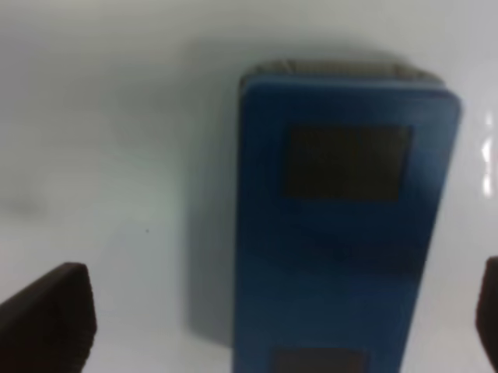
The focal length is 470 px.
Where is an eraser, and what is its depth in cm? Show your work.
Location: (342, 234)
Endpoints: (236, 217), (434, 222)
Apparent span = sqrt((434 - 236)^2 + (222 - 217)^2) = 198 px
True span: about 5.5 cm
Depth = focal length * true span / apparent span = 470 * 5.5 / 198 = 13.1 cm
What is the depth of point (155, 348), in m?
0.169
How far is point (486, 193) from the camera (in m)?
0.152
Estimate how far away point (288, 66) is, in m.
0.141
